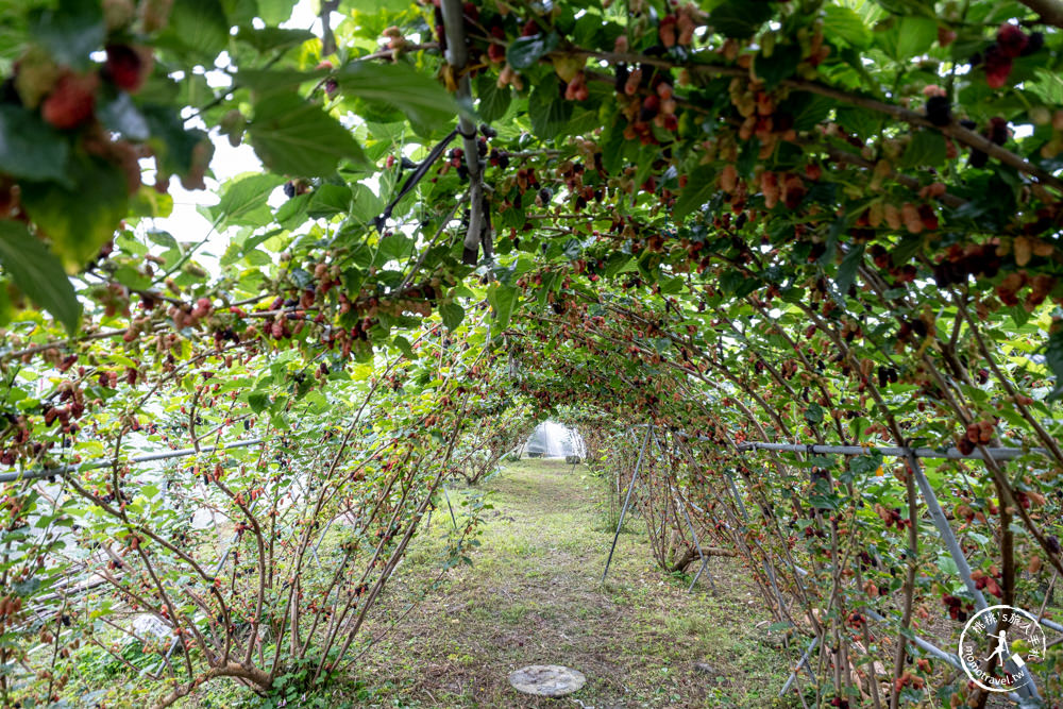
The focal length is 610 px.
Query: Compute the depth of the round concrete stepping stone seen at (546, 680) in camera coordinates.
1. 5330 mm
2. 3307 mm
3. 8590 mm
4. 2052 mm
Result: 2.
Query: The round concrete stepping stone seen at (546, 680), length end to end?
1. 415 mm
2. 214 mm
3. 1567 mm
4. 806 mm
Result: 1.
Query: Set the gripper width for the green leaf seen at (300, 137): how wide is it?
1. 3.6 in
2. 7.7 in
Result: 1.
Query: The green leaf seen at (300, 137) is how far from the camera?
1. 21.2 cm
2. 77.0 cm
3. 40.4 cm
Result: 2.
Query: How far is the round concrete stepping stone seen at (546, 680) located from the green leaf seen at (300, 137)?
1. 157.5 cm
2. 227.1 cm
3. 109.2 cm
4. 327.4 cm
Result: 4.
